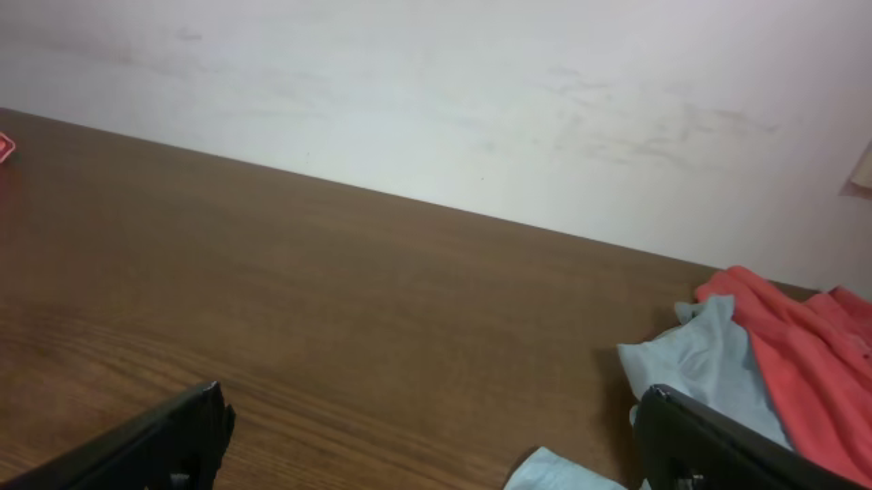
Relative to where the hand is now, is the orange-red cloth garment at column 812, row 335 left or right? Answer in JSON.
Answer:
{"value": "right"}
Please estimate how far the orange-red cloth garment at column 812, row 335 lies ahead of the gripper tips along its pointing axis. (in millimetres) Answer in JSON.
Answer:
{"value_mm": 244}
